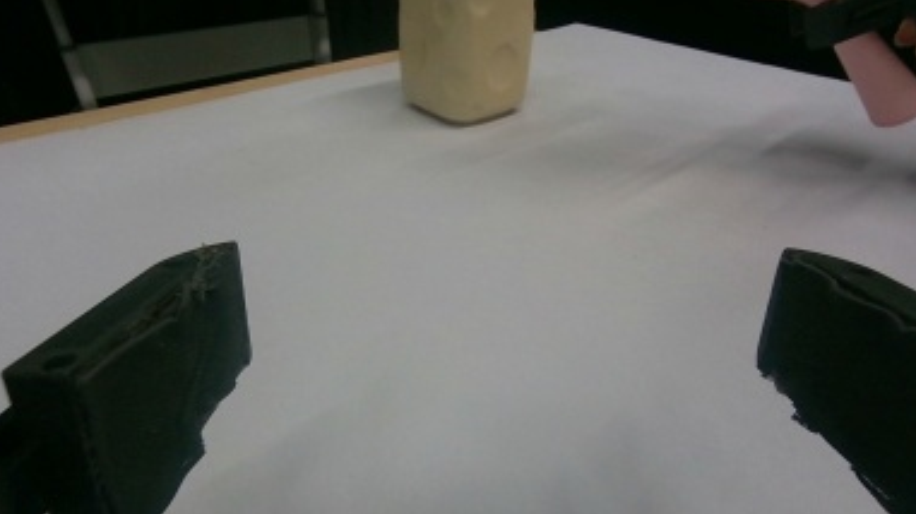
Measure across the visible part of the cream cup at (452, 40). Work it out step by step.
Physical size ≈ 9.7 cm
Edge pixels: (400, 40), (530, 40)
Size in pixels = 530 - 400 = 130 px
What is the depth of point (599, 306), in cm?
23.0
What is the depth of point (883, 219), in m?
0.302
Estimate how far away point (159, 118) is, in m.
0.393
